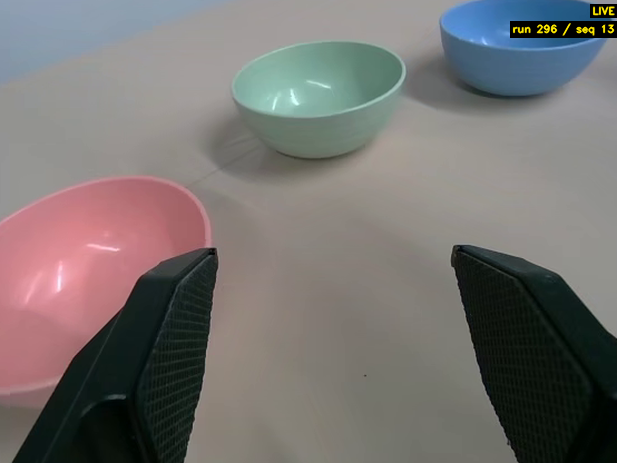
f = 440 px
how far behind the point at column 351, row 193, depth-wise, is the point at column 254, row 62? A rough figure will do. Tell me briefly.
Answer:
Something like 6 cm.
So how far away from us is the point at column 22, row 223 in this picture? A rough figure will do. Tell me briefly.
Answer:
Around 25 cm.
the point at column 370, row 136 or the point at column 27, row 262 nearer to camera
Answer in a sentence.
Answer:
That's the point at column 27, row 262.
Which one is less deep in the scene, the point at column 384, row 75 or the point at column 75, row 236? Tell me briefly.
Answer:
Looks like the point at column 75, row 236.
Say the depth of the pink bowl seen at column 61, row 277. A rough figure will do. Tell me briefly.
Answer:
Looks like 25 cm.
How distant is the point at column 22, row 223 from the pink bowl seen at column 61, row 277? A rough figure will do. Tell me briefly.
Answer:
Just about 4 cm.
